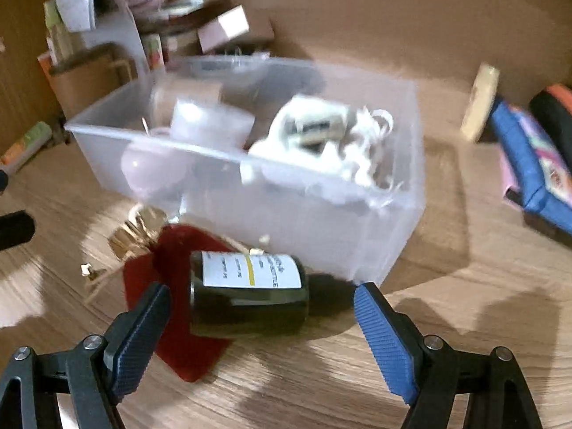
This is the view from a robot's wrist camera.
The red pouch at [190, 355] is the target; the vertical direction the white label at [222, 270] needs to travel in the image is down.
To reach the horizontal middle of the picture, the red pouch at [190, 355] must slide right.
